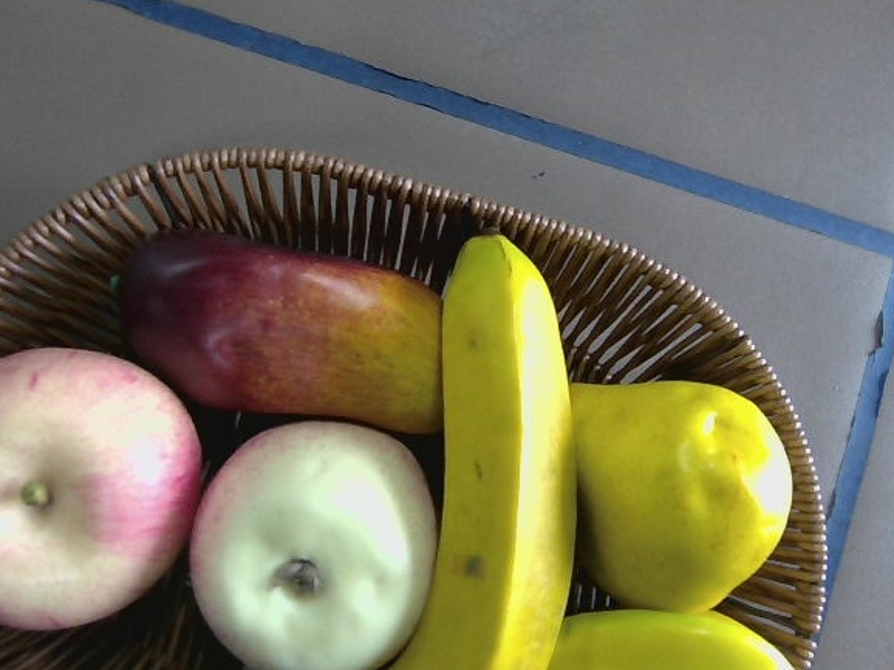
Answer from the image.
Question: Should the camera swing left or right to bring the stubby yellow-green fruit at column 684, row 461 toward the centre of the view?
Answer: Right

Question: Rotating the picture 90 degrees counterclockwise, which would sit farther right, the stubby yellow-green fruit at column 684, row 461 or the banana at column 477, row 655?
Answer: The banana

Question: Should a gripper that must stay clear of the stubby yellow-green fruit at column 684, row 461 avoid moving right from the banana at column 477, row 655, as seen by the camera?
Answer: Yes

